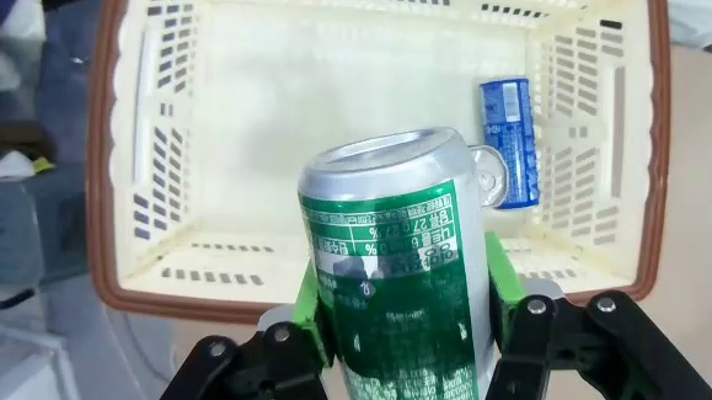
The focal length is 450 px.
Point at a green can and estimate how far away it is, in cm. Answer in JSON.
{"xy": [387, 238], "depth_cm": 10.7}
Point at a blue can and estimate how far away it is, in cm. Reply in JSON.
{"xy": [507, 139], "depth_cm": 42.6}
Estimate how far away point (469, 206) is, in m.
0.114
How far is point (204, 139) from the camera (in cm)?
40.5
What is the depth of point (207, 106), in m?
0.406
